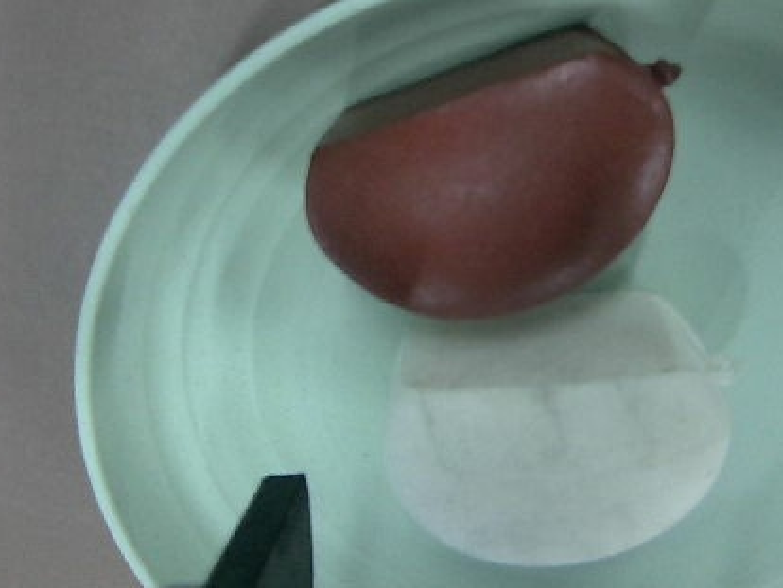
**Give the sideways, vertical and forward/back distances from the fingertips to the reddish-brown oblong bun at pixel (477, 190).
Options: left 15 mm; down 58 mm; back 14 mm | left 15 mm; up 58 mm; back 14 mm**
left 15 mm; up 58 mm; back 14 mm

